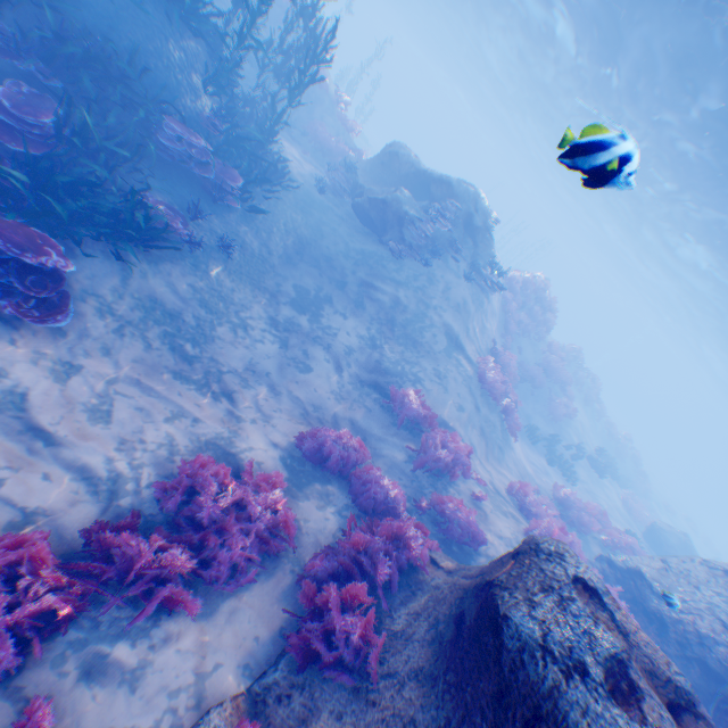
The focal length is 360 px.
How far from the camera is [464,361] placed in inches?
528

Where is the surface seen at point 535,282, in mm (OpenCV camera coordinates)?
(10913, -5184, 23203)

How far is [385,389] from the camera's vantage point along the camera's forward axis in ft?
34.8

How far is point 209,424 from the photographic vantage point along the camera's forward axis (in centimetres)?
709

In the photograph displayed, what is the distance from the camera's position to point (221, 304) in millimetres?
8758

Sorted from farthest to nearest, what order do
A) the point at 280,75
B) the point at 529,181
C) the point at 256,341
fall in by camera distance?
the point at 529,181 → the point at 280,75 → the point at 256,341

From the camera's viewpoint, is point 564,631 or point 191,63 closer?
point 564,631

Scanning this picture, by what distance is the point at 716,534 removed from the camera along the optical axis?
53.5m

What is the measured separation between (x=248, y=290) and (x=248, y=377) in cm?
246

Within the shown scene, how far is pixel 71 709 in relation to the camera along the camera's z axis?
11.4 feet

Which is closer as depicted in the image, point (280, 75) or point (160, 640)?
point (160, 640)

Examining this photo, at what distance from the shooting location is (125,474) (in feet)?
18.1

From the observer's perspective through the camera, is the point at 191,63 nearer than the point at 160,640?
No

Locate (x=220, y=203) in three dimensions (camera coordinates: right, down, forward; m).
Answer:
(-3.97, -4.44, 10.04)

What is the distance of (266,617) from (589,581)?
4.10 meters

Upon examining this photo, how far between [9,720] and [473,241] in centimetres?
1700

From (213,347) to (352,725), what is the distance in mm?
6895

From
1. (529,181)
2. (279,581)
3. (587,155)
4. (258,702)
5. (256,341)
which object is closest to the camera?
(587,155)

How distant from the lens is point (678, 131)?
16.9 meters

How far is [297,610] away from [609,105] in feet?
91.6

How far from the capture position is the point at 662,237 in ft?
92.9

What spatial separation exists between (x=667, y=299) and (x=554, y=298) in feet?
94.1

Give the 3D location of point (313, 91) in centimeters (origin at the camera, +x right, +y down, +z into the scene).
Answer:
(-269, -1447, 1933)
